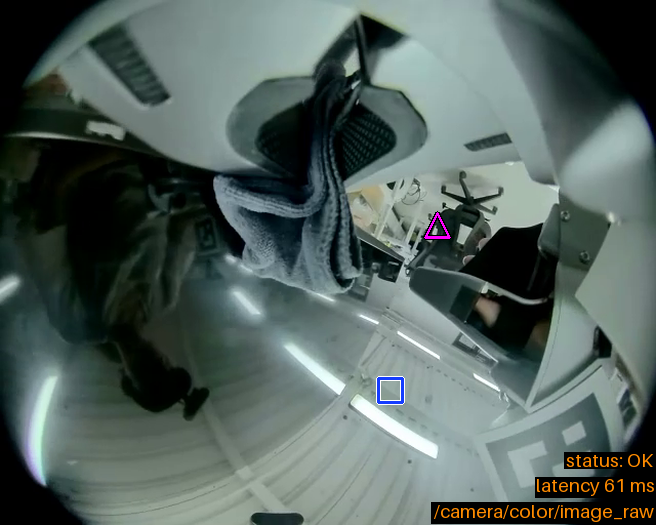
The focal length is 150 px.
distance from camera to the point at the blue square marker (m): 2.0
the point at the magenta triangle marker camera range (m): 1.3
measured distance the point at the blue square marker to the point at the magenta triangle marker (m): 2.5
